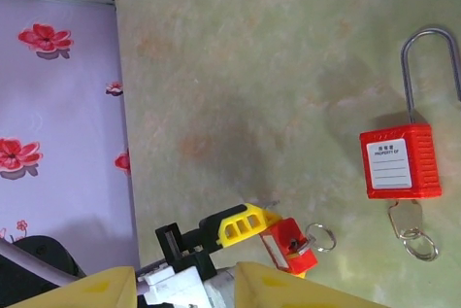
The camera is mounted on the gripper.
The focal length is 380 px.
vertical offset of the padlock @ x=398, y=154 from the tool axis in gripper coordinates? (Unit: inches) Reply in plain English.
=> The gripper should go 1.5 in down.
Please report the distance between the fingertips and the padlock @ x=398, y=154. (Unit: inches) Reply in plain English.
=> About 7.7 in.
